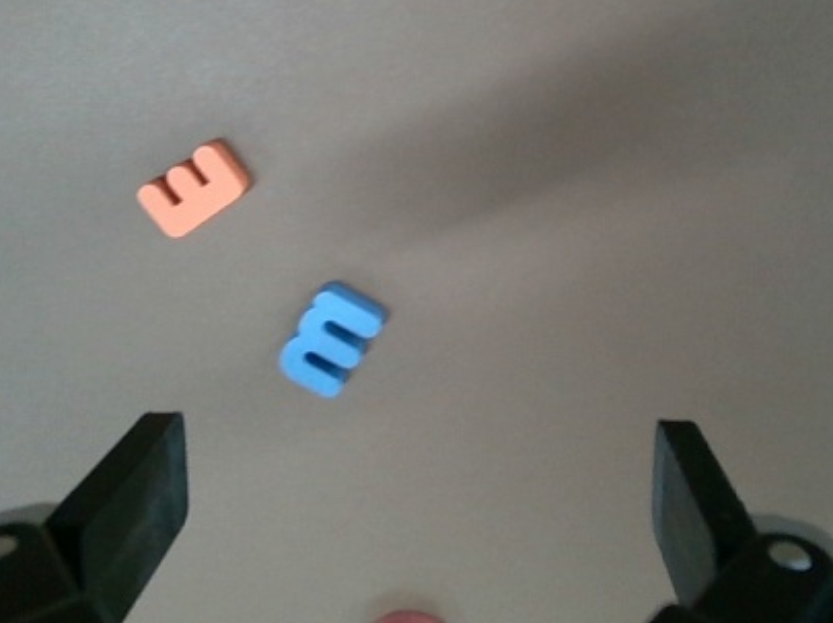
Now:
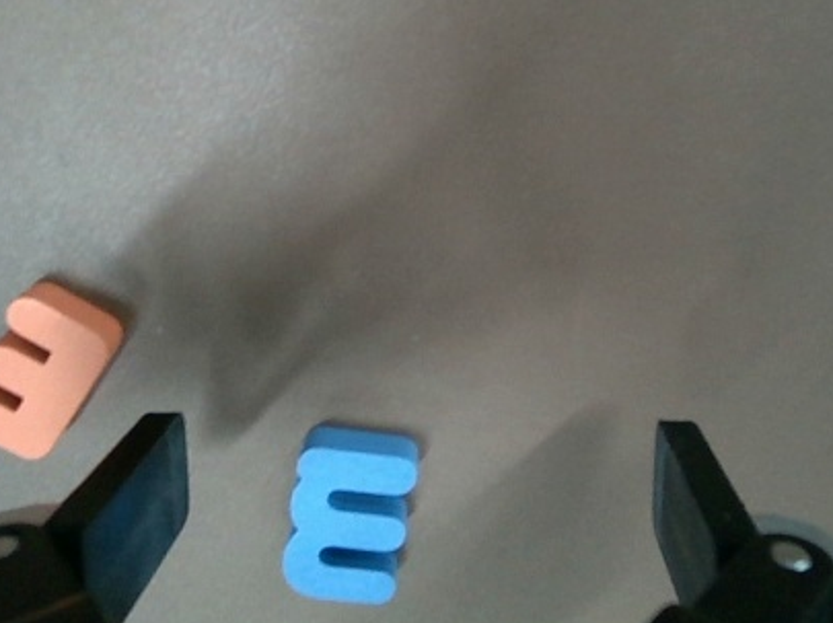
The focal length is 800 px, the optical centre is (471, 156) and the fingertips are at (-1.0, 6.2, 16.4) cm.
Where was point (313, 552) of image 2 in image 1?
[302, 352]
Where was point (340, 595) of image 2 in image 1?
[306, 382]
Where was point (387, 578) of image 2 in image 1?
[337, 384]
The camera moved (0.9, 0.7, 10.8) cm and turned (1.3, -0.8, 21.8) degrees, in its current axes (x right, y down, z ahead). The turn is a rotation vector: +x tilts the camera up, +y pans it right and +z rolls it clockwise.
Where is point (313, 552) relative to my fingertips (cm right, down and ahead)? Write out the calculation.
In image 1: (302, 352)
Lens distortion: small
Without the rotation = (302, 352) rotated by (-1.3, 0.8, -21.8) degrees = (401, 417)
Disparity in y = 417 − 552 = -135 px
Pixels from centre = 417 − 156 = 261 px
Depth = (focal length × move down − pixels from centre × move ahead) / disparity = (800 × 0.7 − 261 × 10.8) / (-135) = (560 − 2818.8) / (-135) = -2258.8 / (-135) = 16.7 cm
Right of the camera = (x − centre x) × depth / focal length = (313 − 471) × 16.7 / 800 = -3.3 cm
Down from the camera = (y − centre y) × depth / focal length = (552 − 156) × 16.7 / 800 = 8.3 cm
Offset = (right, down, depth) − fingertips = (-3.3, 8.3, 16.7) − (-1.0, 6.2, 16.4) = (-2.3, 2.1, 0.3) cm
Would the fingertips close on that exact spot? no
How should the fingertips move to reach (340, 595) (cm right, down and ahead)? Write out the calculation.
In image 1: (306, 382)
Lens distortion: small
Without the rotation = (306, 382) rotated by (-1.3, 0.8, -21.8) degrees = (416, 444)
Disparity in y = 444 − 595 = -151 px
Pixels from centre = 444 − 156 = 288 px
Depth = (focal length × move down − pixels from centre × move ahead) / disparity = (800 × 0.7 − 288 × 10.8) / (-151) = (560 − 3110.4) / (-151) = -2550.4 / (-151) = 16.9 cm
Right of the camera = (x − centre x) × depth / focal length = (340 − 471) × 16.9 / 800 = -2.8 cm
Down from the camera = (y − centre y) × depth / focal length = (595 − 156) × 16.9 / 800 = 9.3 cm
Offset = (right, down, depth) − fingertips = (-2.8, 9.3, 16.9) − (-1.0, 6.2, 16.4) = (-1.8, 3.1, 0.5) cm
Would the fingertips close on that exact spot? no
